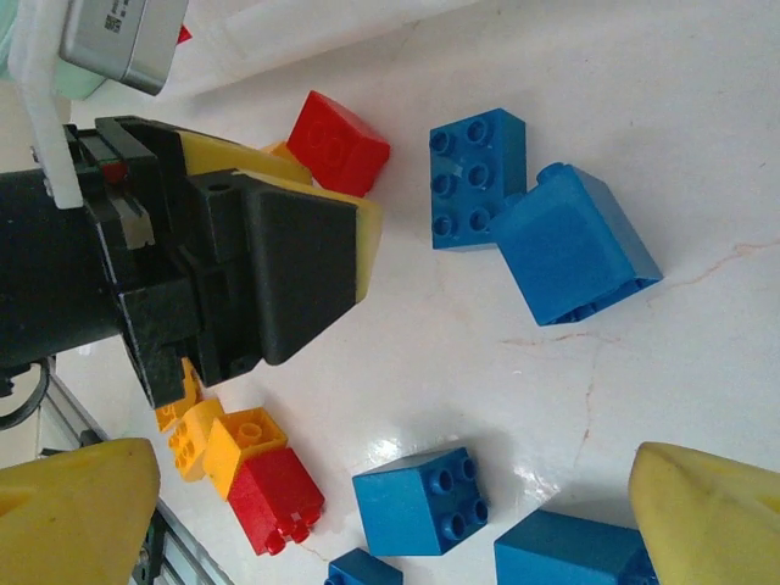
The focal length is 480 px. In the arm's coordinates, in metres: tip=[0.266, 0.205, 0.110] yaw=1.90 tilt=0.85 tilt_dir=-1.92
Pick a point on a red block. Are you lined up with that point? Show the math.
Red block: pixel (343, 151)
Going straight down, the gripper lands at: (579, 395)
Gap right in the picture ~ -0.099 m
Gap up in the picture ~ 0.100 m
Picture right, in the arm's axes = (cos(yaw), sin(yaw)) = (cos(1.90), sin(1.90)) = (-0.323, 0.946)
Picture up, in the arm's axes = (-sin(yaw), cos(yaw)) = (-0.946, -0.323)
Move = gap right * picture right + gap up * picture up = -0.099 * (-0.323, 0.946) + 0.100 * (-0.946, -0.323) = (-0.063, -0.126) m
Target = tip + move = (0.266, 0.205) + (-0.063, -0.126) = (0.203, 0.079) m
Distance to move = sqrt((-0.063)**2 + (-0.126)**2) = 0.141 m
Lined up (within 0.02 m)? 0.141 >= 0.02, so no
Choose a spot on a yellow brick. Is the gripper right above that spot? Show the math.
Yellow brick: pixel (248, 433)
Going straight down, the gripper lands at: (579, 395)
Gap right in the picture ~ -0.191 m
Gap up in the picture ~ -0.047 m
Picture right, in the arm's axes = (cos(yaw), sin(yaw)) = (cos(1.90), sin(1.90)) = (-0.323, 0.946)
Picture up, in the arm's axes = (-sin(yaw), cos(yaw)) = (-0.946, -0.323)
Move = gap right * picture right + gap up * picture up = -0.191 * (-0.323, 0.946) + (-0.047) * (-0.946, -0.323) = (0.106, -0.166) m
Target = tip + move = (0.266, 0.205) + (0.106, -0.166) = (0.372, 0.039) m
Distance to move = sqrt(0.106**2 + (-0.166)**2) = 0.197 m
Lined up (within 0.02 m)? 0.197 >= 0.02, so no
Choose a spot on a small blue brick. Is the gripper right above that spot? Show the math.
Small blue brick: pixel (421, 505)
Going straight down, the gripper lands at: (579, 395)
Gap right in the picture ~ -0.047 m
Gap up in the picture ~ -0.042 m
Picture right, in the arm's axes = (cos(yaw), sin(yaw)) = (cos(1.90), sin(1.90)) = (-0.323, 0.946)
Picture up, in the arm's axes = (-sin(yaw), cos(yaw)) = (-0.946, -0.323)
Move = gap right * picture right + gap up * picture up = -0.047 * (-0.323, 0.946) + (-0.042) * (-0.946, -0.323) = (0.055, -0.031) m
Target = tip + move = (0.266, 0.205) + (0.055, -0.031) = (0.321, 0.174) m
Distance to move = sqrt(0.055**2 + (-0.031)**2) = 0.063 m
Lined up (within 0.02 m)? 0.063 >= 0.02, so no
